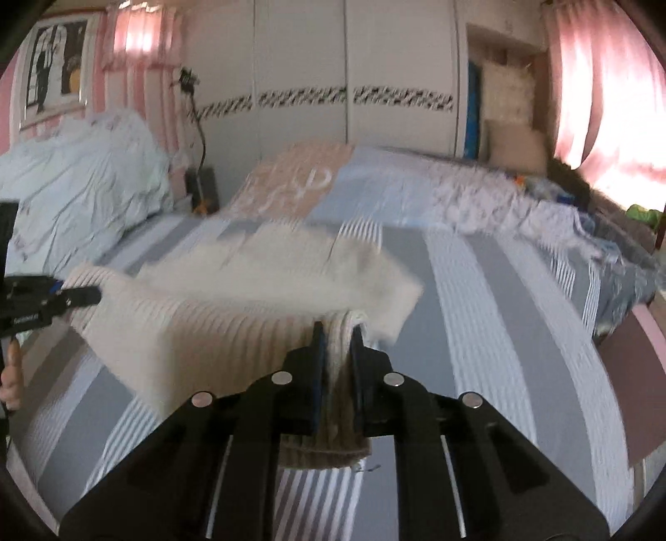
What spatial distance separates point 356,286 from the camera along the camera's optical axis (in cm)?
33.0

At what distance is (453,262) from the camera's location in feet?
1.372

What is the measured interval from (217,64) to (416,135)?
2205 mm

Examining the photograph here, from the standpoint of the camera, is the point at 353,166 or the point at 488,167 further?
the point at 488,167

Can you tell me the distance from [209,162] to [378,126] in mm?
1907

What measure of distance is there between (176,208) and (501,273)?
2.577m

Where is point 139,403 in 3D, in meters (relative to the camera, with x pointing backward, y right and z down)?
(-0.189, -0.211, 0.148)

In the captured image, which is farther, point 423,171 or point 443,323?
point 423,171

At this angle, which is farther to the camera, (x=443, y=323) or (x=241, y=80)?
(x=241, y=80)

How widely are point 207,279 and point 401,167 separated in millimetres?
1364

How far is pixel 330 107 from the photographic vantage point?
80.81 inches

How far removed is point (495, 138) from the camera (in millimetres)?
1762

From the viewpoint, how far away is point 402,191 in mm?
1063

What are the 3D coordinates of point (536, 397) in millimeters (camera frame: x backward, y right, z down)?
(-192, 228, 146)

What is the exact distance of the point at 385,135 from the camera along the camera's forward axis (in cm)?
207.6

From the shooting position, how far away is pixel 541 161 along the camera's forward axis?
1560 millimetres

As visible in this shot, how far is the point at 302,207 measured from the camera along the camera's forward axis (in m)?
1.109
